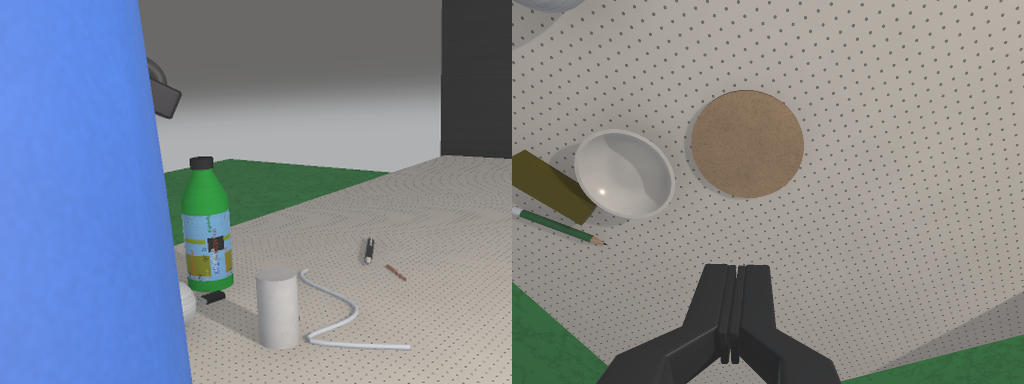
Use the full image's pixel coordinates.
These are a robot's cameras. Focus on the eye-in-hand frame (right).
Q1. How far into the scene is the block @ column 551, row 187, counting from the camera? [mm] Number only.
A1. 263

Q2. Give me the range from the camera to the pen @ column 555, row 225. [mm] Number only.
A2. 292

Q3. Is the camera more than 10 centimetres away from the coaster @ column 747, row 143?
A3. Yes

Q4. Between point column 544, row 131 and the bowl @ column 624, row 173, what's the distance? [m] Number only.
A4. 0.069

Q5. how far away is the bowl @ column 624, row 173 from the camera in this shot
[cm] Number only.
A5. 26.8

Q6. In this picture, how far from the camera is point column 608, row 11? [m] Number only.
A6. 0.215

